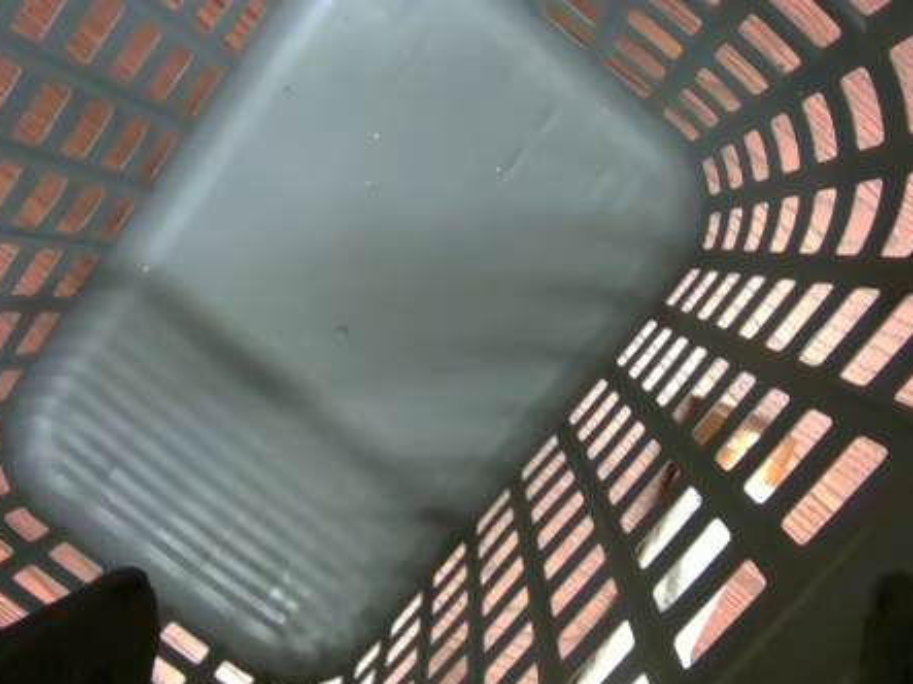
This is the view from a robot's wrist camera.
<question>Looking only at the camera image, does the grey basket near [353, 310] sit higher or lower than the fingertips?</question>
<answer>The grey basket near [353, 310] is higher in the camera image.</answer>
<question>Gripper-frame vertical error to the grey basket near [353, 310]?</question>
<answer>The gripper should go 0.052m down.</answer>
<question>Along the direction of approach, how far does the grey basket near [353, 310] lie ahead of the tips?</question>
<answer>0.256m or so.</answer>
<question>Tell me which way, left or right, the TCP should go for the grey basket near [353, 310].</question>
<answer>Left, no doubt.</answer>
